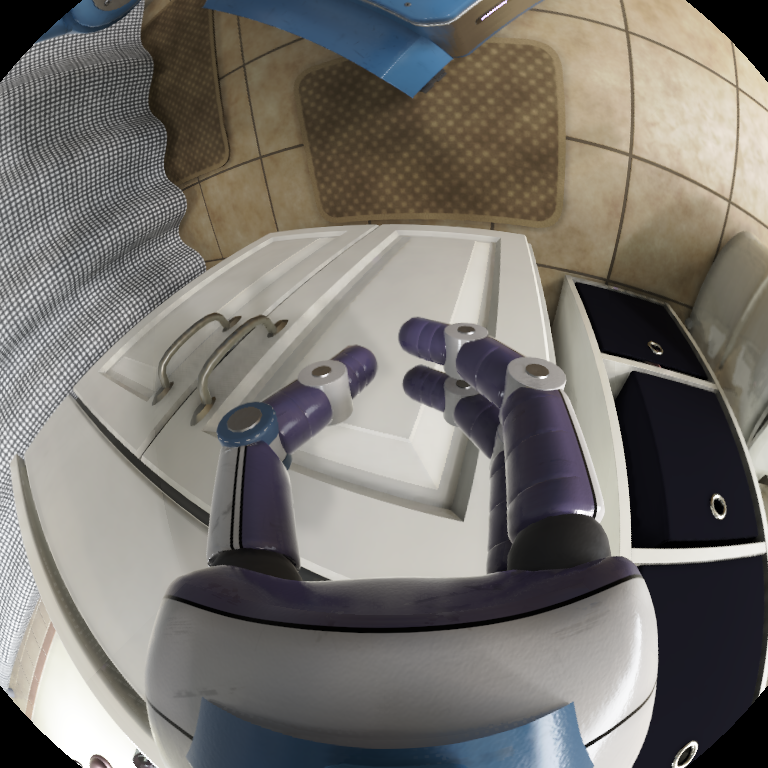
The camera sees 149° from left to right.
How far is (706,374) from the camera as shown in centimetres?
30.5

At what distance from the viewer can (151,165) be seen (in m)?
0.532

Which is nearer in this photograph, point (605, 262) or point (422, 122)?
point (422, 122)

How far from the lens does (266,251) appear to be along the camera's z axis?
49.9 centimetres

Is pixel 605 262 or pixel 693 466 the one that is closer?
pixel 693 466

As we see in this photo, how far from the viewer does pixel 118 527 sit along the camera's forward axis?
0.429 feet

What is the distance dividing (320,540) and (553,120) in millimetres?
713

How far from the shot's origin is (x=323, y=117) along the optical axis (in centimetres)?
46.8

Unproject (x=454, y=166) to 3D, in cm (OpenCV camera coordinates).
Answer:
(14.6, -45.1, 48.2)

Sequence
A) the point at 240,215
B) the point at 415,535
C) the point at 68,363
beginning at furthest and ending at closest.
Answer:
1. the point at 240,215
2. the point at 68,363
3. the point at 415,535

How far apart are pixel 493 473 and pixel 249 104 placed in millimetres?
938

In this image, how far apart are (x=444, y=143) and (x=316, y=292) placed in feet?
1.489

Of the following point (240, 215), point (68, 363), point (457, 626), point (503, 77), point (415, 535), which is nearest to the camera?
point (457, 626)

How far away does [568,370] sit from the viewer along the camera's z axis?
1.589 ft

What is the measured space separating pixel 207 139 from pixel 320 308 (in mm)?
828

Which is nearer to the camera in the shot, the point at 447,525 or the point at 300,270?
the point at 447,525

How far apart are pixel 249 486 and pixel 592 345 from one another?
48.4cm

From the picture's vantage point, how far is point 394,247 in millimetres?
433

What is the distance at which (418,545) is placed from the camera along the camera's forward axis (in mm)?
126

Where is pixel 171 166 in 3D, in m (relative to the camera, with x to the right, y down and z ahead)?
(-0.740, -0.758, 0.632)

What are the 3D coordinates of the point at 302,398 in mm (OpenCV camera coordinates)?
(-27, 5, 94)

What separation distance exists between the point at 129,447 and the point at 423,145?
0.693m

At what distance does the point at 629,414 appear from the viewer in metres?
0.330
